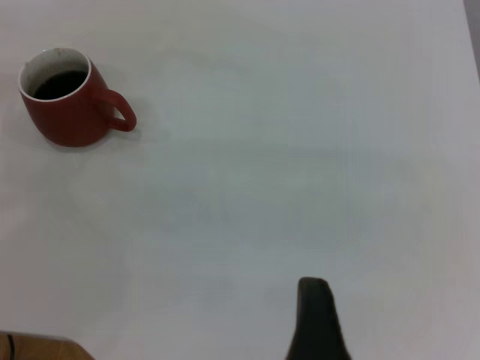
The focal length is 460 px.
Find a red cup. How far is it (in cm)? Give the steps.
Location: (76, 119)
Edges: (39, 131), (101, 76)
Span in the image = sqrt((101 - 39)^2 + (131 - 76)^2) = 83 px
Actual span: about 10.1 cm
Distance from the camera = focal length * actual span / span in the image = 460 * 10.1 / 83 = 56.0 cm
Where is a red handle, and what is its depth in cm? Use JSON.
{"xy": [106, 95], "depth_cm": 51.4}
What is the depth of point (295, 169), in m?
0.56
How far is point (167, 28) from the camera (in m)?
0.67
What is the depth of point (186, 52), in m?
0.65
